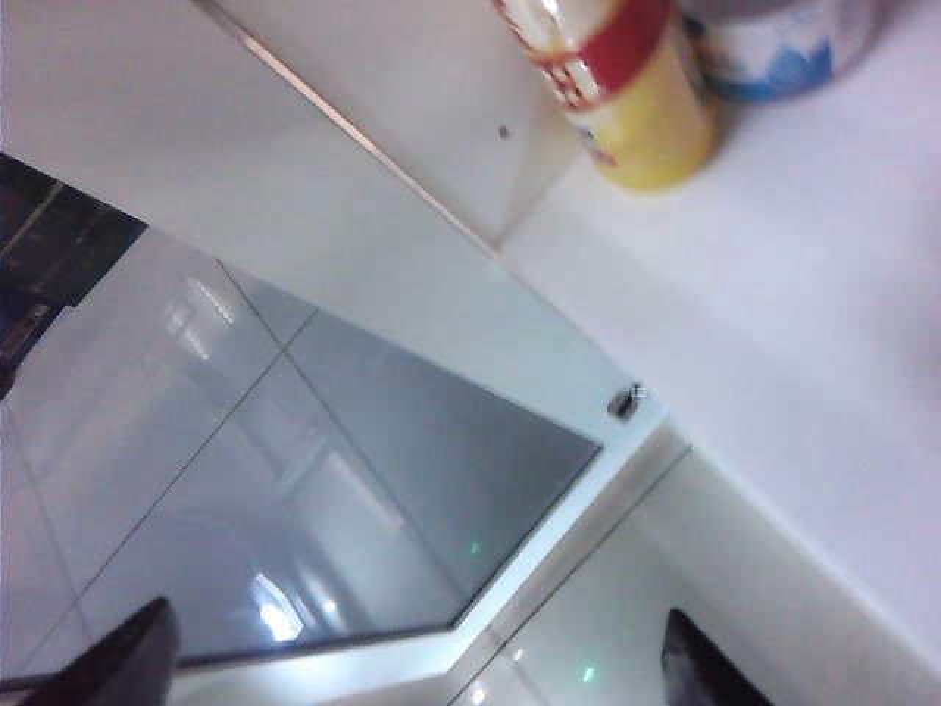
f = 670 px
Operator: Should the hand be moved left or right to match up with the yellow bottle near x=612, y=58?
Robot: right
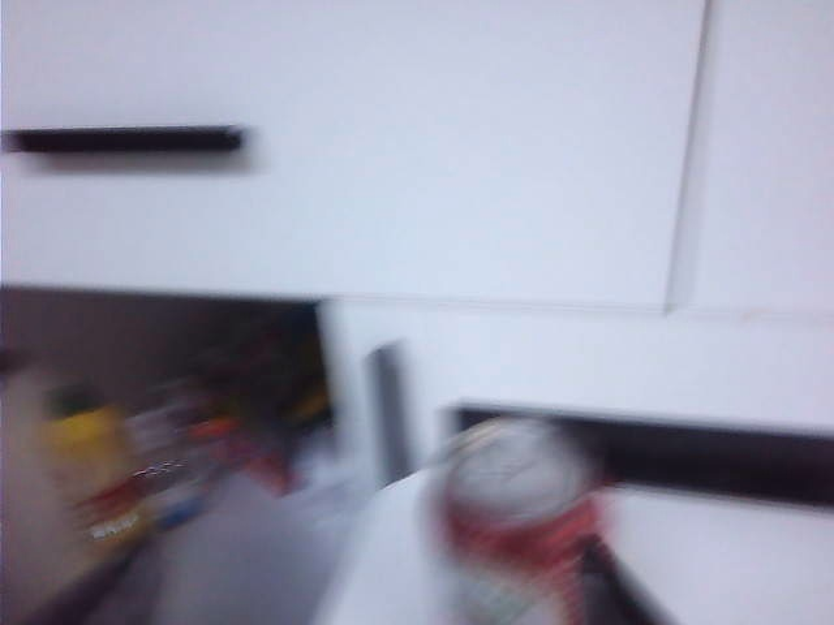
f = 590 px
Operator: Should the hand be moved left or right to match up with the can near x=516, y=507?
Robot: right
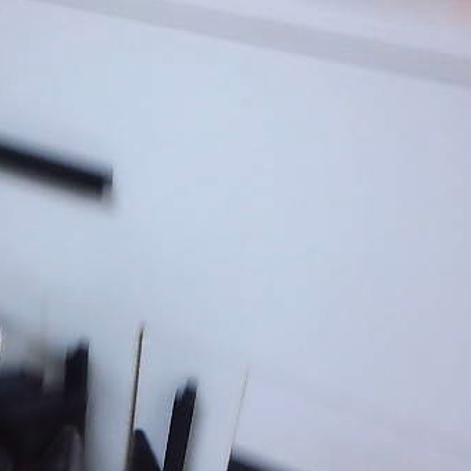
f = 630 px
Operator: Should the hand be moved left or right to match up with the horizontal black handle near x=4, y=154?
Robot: left
